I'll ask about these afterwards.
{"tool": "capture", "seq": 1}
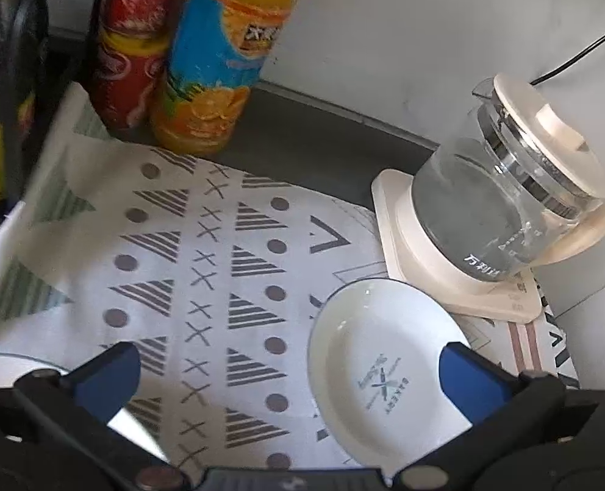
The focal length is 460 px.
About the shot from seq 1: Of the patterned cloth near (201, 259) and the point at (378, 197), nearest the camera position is the patterned cloth near (201, 259).
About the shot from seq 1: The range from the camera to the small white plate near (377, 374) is 0.361 metres.
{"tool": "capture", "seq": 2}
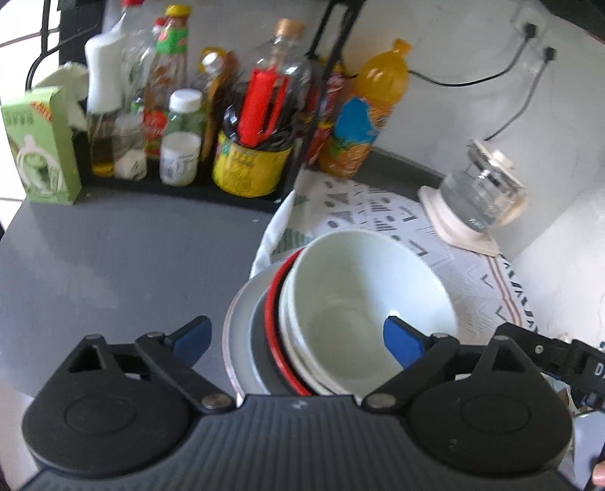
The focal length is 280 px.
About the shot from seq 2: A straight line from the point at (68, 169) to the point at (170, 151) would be 0.147 metres long.
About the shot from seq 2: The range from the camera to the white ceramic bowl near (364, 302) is 0.262 metres.
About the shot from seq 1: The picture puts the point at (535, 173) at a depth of 0.322 metres.
